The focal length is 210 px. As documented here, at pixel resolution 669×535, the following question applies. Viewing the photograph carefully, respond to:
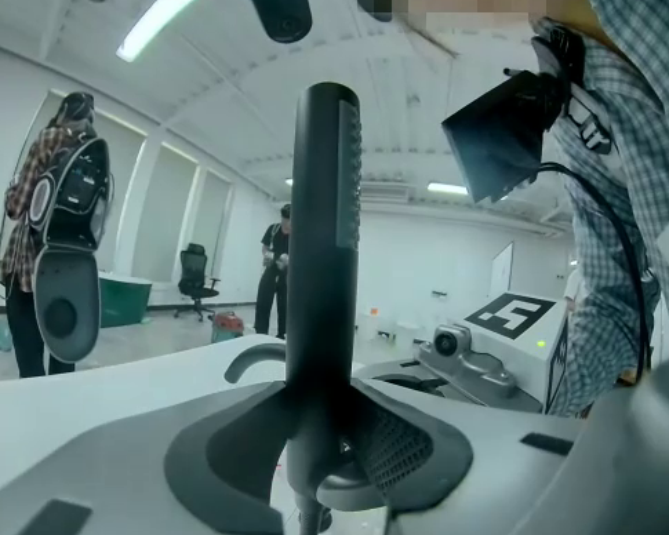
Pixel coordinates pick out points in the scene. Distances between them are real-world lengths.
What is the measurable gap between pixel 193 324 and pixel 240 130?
10.326 ft

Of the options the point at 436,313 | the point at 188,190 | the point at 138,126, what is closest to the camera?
the point at 138,126

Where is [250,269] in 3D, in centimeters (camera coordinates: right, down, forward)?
(-198.0, 4.1, 466.5)

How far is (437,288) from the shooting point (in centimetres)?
400.5

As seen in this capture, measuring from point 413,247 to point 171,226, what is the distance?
454.2 cm

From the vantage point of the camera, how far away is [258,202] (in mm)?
4647

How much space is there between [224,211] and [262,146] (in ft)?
5.053

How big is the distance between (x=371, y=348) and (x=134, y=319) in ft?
11.909

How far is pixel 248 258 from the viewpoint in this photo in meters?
4.598

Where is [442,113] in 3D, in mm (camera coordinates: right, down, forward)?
(1302, -1798, 2045)

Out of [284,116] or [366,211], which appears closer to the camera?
[284,116]

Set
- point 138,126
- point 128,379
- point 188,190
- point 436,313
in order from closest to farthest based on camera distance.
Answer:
1. point 128,379
2. point 138,126
3. point 188,190
4. point 436,313

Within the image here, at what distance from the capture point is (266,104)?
2251 mm

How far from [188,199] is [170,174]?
0.543 m

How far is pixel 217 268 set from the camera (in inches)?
151.13

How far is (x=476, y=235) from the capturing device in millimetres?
3828

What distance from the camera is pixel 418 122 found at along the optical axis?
227.1 centimetres

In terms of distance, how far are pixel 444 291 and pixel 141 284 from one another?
197.81 inches

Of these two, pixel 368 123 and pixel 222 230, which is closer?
pixel 368 123

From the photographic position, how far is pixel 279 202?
507.0 centimetres

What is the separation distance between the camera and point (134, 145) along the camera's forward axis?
80.61 inches

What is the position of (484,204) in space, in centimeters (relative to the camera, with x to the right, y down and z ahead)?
(292.4, -121.5, 358.9)
